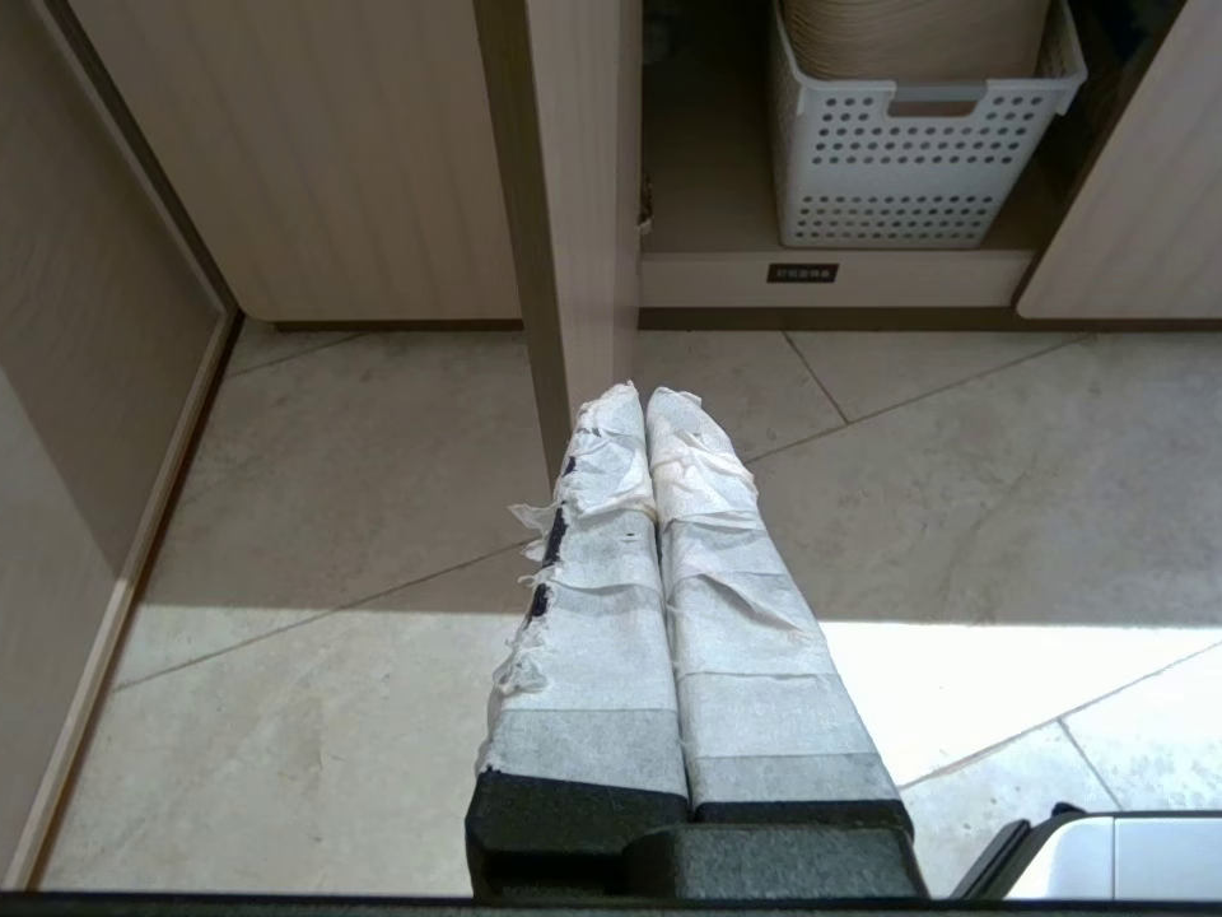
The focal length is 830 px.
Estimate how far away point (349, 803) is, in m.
0.680
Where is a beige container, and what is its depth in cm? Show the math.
Location: (863, 40)
Edges: (791, 40), (1040, 40)
Size in the image = 1040 - 791 = 249 px
Actual size ≈ 22.8 cm
Distance = focal length * actual size / size in the image = 830 * 22.8 / 249 = 76.0 cm
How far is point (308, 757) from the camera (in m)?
0.702
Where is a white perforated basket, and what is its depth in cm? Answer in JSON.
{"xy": [892, 180], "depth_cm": 81.4}
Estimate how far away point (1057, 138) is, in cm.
85.2
